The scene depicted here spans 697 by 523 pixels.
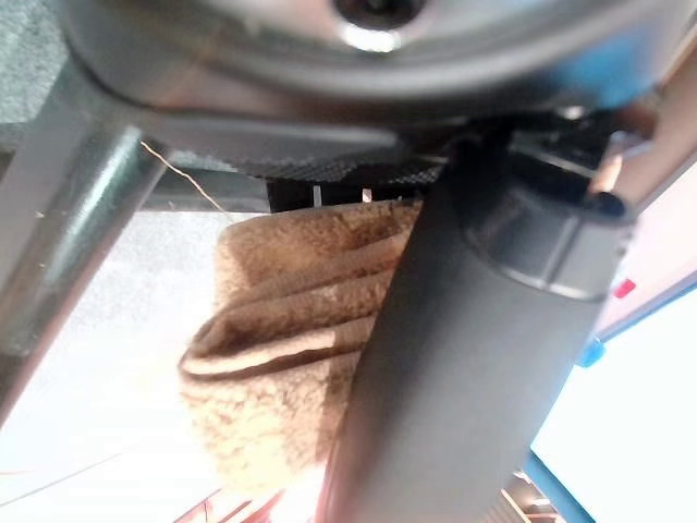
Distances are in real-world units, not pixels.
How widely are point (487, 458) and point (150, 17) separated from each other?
0.289ft

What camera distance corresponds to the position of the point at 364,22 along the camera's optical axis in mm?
44

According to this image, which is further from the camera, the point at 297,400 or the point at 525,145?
the point at 297,400

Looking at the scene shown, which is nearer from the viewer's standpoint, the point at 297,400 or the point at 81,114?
the point at 297,400

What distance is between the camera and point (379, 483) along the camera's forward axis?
6.7 cm

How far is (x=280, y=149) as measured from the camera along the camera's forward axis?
0.07 m

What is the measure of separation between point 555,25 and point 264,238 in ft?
0.24

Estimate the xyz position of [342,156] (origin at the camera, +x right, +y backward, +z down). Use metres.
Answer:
(-0.004, -0.064, -0.023)

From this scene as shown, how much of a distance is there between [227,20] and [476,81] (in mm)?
36

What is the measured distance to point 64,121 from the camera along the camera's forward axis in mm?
159

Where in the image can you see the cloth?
(282, 339)

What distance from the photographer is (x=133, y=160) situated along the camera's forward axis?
172 mm

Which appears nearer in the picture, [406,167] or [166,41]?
[166,41]

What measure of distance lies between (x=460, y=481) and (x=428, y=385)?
21 millimetres

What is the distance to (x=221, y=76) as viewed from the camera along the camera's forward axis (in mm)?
52

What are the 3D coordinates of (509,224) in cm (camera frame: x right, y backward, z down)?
(2.2, -5.1, -0.8)

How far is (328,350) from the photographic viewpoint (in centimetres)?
7.9

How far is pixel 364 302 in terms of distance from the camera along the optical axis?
80 mm
